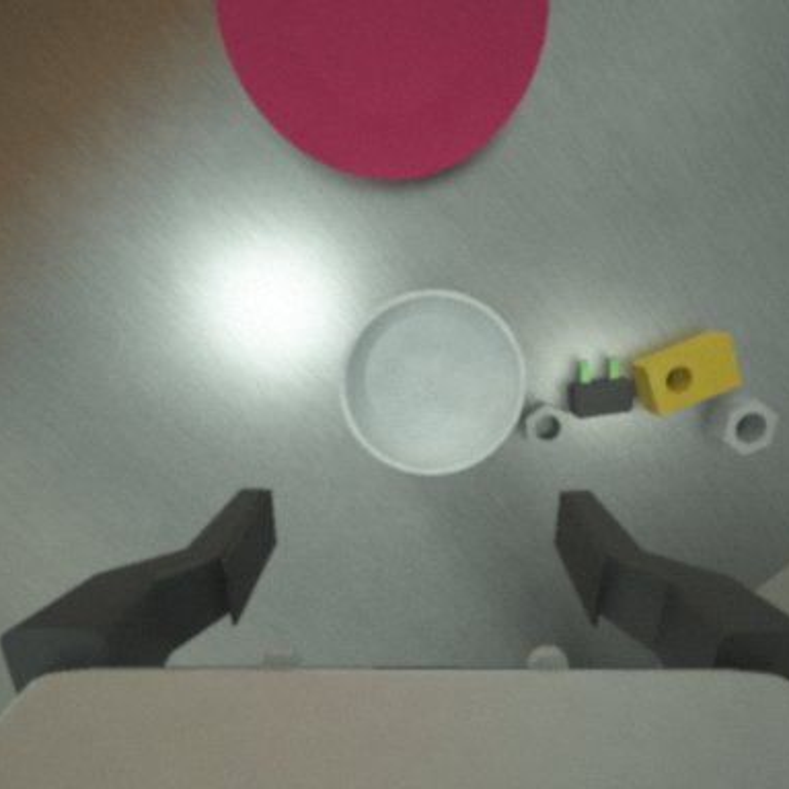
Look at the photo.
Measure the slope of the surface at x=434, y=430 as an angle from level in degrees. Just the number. 2
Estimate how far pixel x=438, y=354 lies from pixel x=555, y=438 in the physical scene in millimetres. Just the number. 110
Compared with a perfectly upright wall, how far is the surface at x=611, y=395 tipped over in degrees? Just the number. 89
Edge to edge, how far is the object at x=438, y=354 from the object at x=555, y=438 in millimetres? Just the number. 14
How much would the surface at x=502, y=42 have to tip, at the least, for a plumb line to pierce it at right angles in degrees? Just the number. 21
